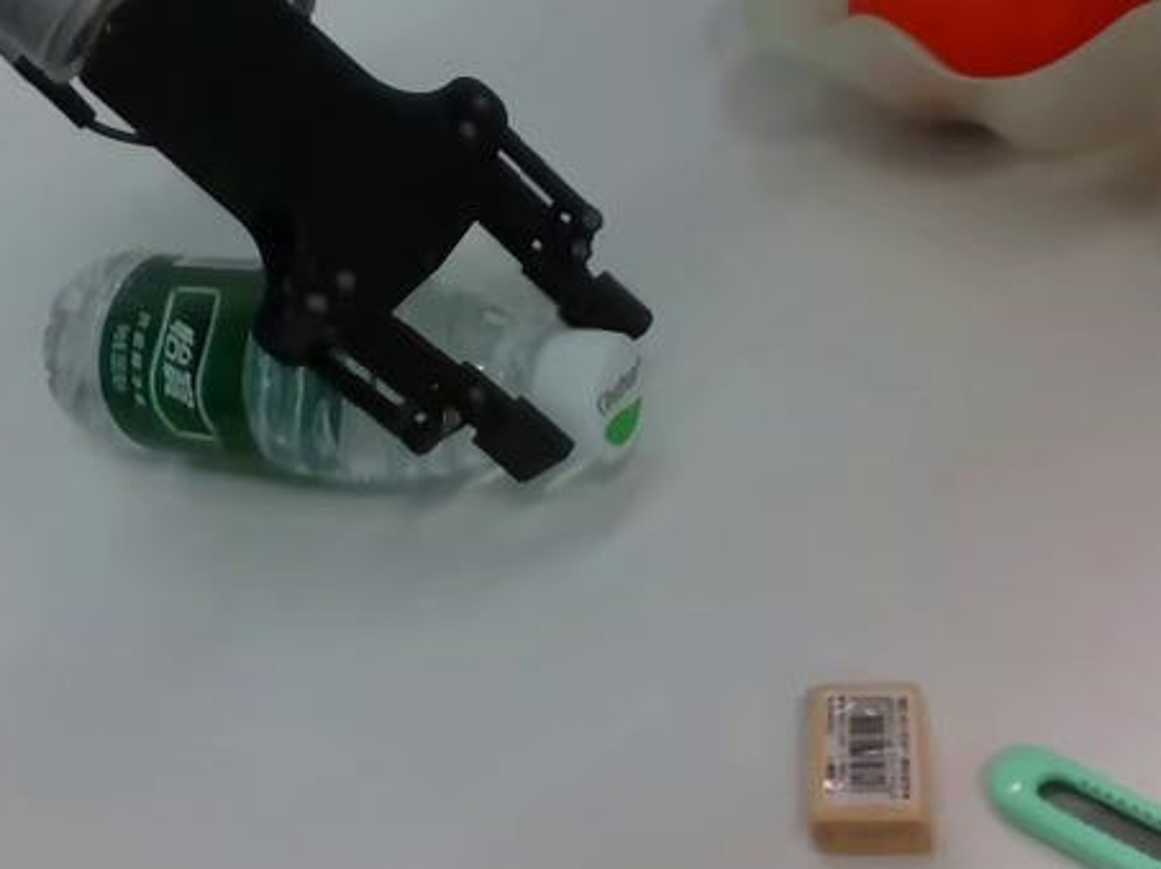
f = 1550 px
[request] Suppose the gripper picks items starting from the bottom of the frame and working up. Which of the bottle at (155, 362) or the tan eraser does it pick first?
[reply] the tan eraser
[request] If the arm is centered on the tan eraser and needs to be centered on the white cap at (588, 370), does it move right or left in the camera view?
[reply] left
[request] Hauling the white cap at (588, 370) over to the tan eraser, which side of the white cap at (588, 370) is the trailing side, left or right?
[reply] left
